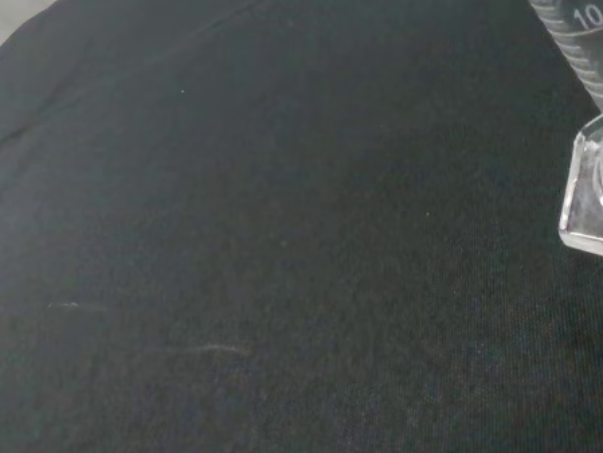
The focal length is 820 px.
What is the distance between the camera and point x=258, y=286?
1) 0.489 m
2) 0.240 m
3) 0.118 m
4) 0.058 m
2
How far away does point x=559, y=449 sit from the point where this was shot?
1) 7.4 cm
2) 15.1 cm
2
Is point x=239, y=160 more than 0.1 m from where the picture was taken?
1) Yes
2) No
1
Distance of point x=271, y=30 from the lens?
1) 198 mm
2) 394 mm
2
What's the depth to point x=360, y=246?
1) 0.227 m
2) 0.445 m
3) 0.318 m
1
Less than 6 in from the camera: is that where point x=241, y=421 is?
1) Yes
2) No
2
